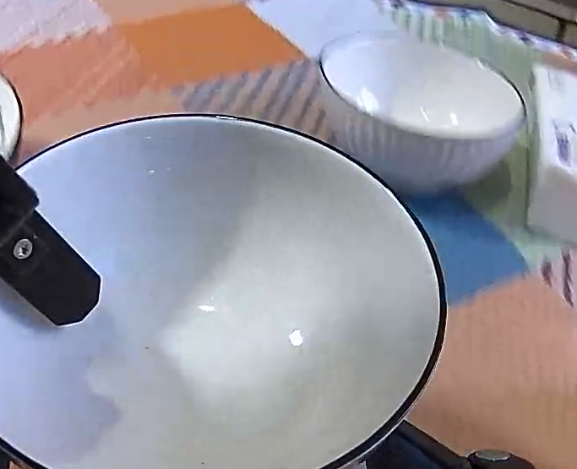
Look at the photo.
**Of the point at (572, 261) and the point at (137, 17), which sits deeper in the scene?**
the point at (137, 17)

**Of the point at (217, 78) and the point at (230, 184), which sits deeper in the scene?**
the point at (217, 78)

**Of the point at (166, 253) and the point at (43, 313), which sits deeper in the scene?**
the point at (166, 253)

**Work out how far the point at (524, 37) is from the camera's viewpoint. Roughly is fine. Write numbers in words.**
five hundred eighty-two millimetres

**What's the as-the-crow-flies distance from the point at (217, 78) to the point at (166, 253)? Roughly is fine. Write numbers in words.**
three hundred four millimetres

